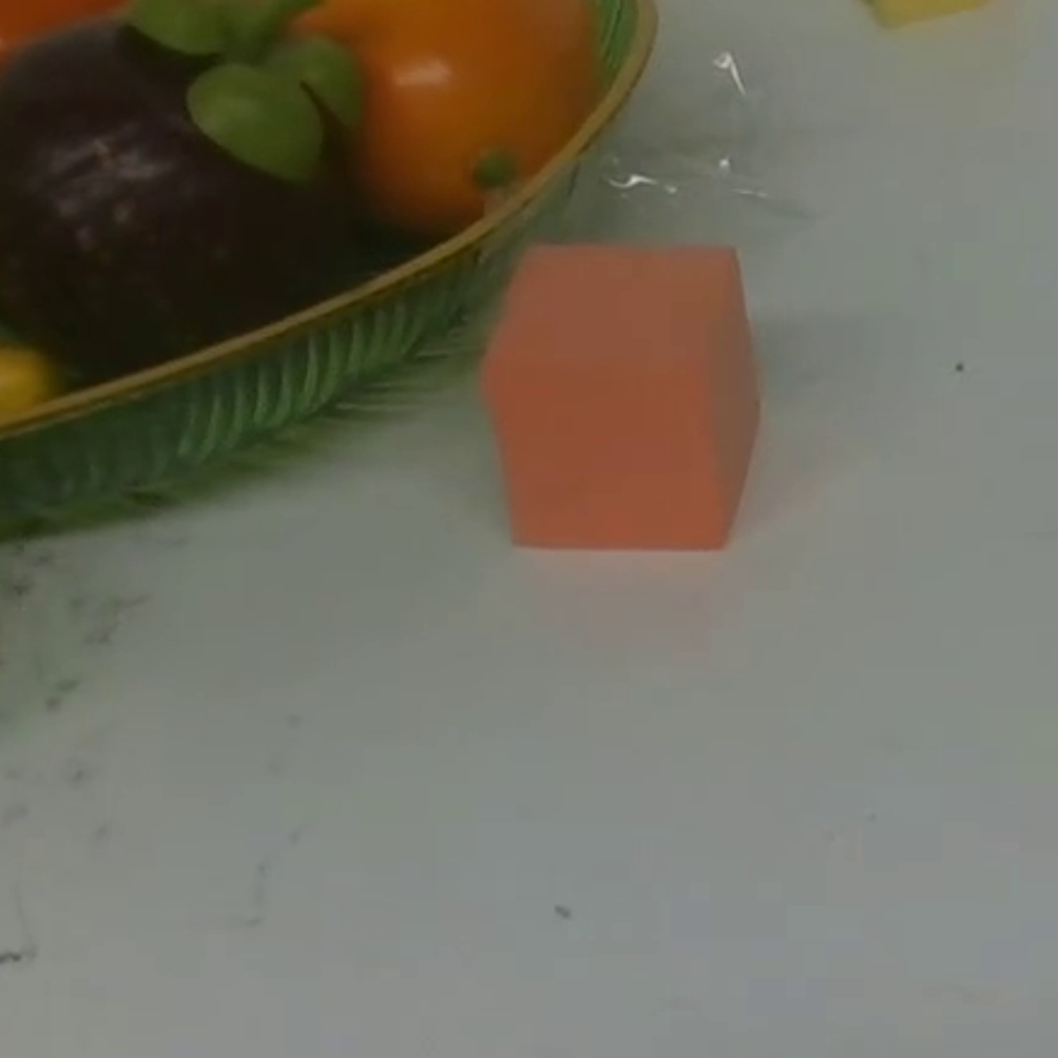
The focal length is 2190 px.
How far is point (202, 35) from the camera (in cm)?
37.5
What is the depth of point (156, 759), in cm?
34.2
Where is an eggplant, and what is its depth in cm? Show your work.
Location: (153, 148)
Opposite edges: (92, 23), (230, 338)
Size in the image = √((230 − 92)² + (338 − 23)²) = 344 px
True size ≈ 5.8 cm
Depth = focal length × true size / size in the image = 2190 × 5.8 / 344 = 36.9 cm
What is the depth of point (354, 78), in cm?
38.9
